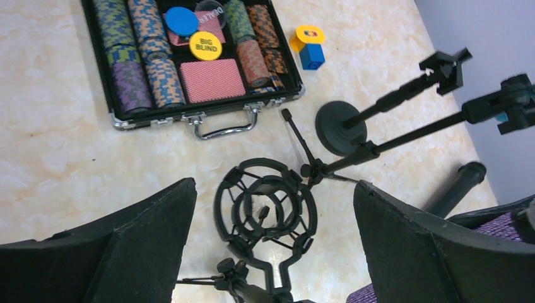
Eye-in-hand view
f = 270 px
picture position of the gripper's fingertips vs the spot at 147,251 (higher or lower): higher
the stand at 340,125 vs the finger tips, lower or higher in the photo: higher
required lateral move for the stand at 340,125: right
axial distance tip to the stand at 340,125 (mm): 280
